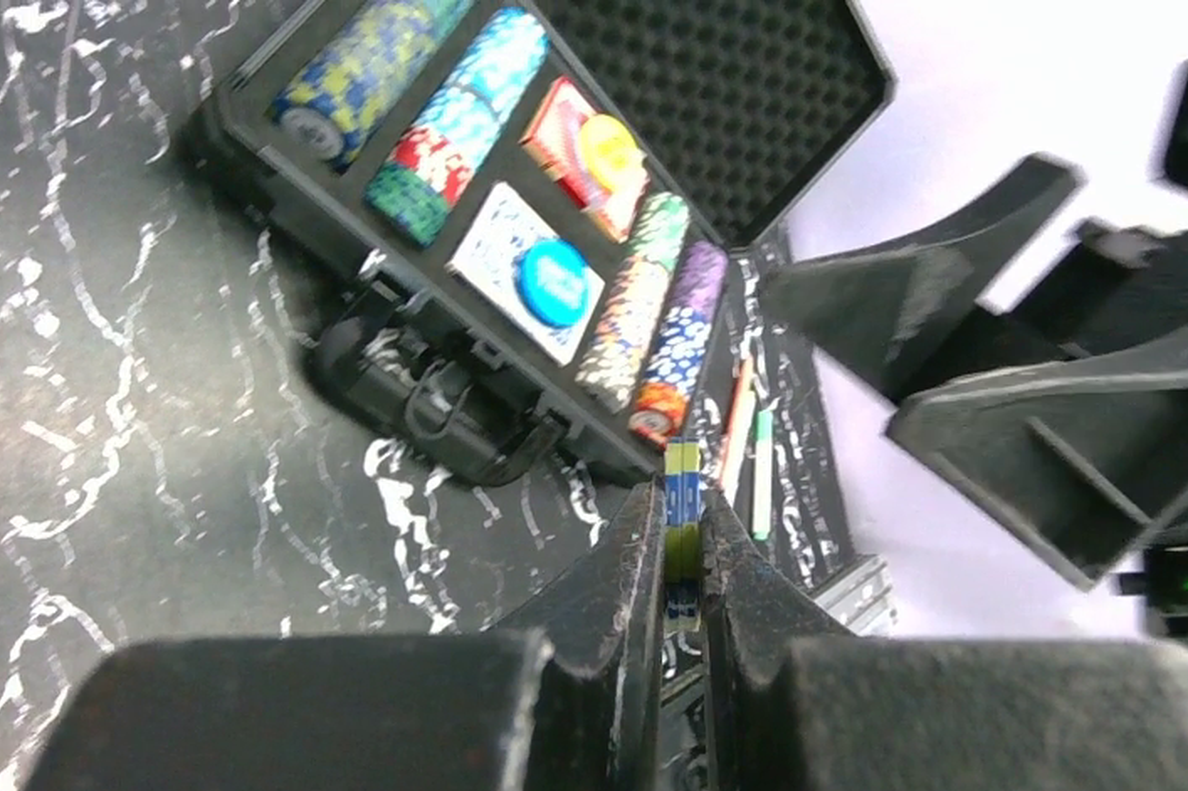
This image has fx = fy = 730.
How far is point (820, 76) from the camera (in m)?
0.590
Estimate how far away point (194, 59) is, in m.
0.346
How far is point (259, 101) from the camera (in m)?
0.318
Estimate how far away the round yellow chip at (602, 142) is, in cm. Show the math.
Actual size ≈ 4.4 cm
Edge pixels: (587, 119), (627, 179)
Apparent size = √((627 - 587)² + (179 - 119)²) = 72 px
Distance from the camera = focal length · actual size / apparent size = 730 · 4.4 / 72 = 44.6 cm
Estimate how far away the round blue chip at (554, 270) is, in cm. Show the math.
Actual size ≈ 5.0 cm
Edge pixels: (554, 240), (554, 326)
Apparent size = 326 - 240 = 86 px
Distance from the camera = focal length · actual size / apparent size = 730 · 5.0 / 86 = 42.4 cm
